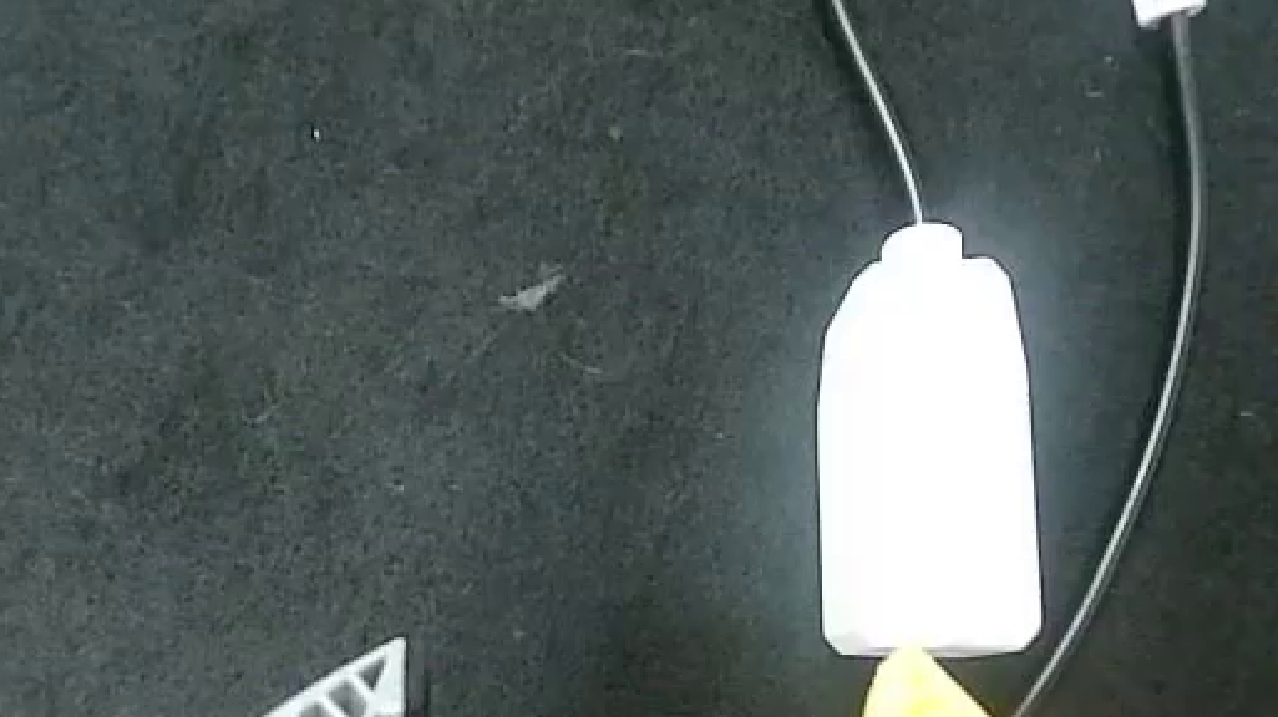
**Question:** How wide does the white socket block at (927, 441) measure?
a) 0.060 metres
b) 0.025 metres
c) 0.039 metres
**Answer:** b

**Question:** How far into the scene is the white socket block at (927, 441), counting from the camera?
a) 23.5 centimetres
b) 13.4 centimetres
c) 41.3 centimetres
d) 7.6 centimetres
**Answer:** b

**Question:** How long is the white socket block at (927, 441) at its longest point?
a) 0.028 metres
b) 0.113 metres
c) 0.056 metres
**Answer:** c

